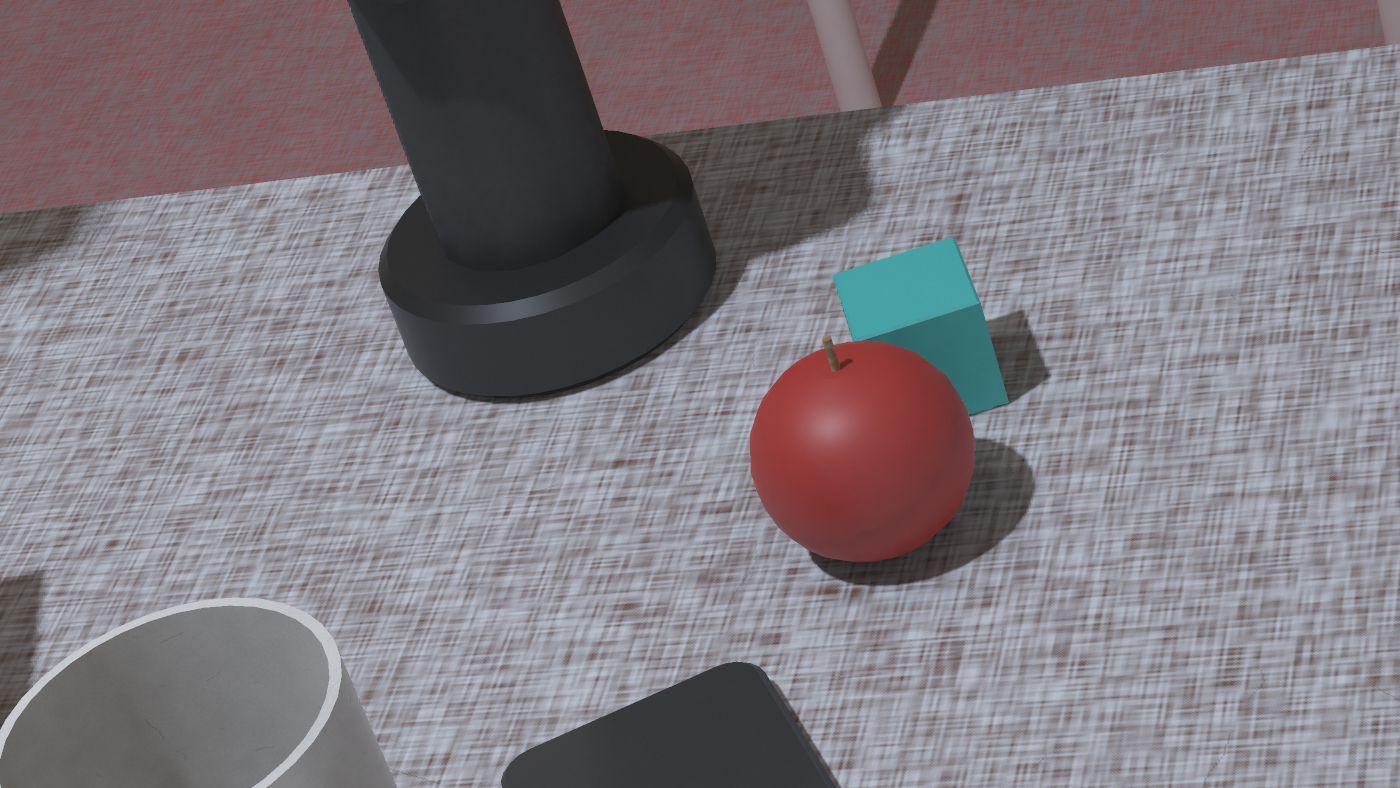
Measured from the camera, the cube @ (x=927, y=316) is 1.06m away.
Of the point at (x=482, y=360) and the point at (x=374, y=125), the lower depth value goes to the point at (x=482, y=360).
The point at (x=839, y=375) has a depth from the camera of 1.01m.
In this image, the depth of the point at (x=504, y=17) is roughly 1.09m.
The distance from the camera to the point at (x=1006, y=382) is 1.08m.
